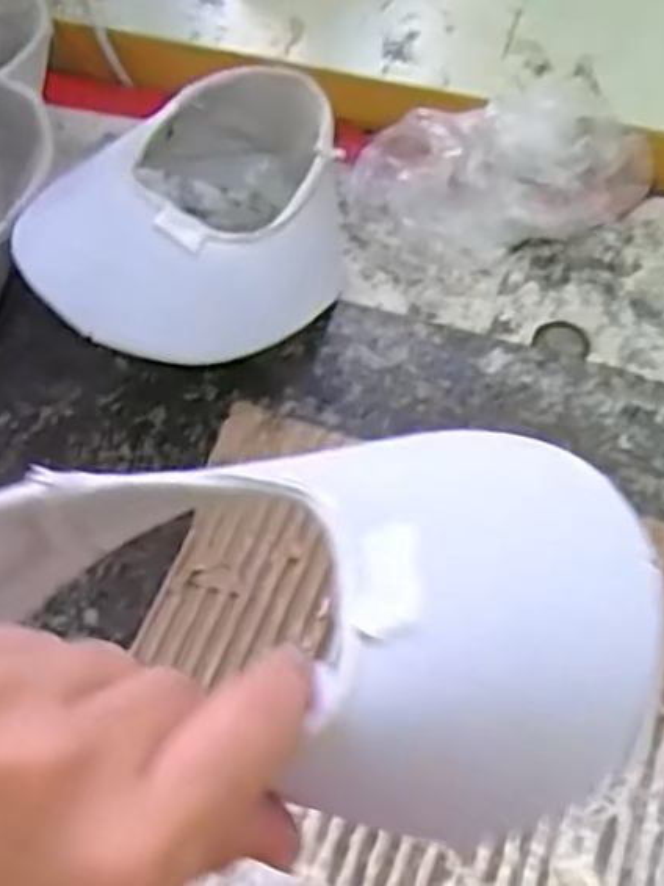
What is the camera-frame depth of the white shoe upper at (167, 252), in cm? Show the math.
Edges: (12, 231), (343, 231)
Physical size parallel to the image plane ≈ 14.3 cm
Apparent size = 343 − 12 = 331 px
Focal length ≈ 1010 px
Depth = focal length × physical size / apparent size = 1010 × 14.3 / 331 = 43.6 cm
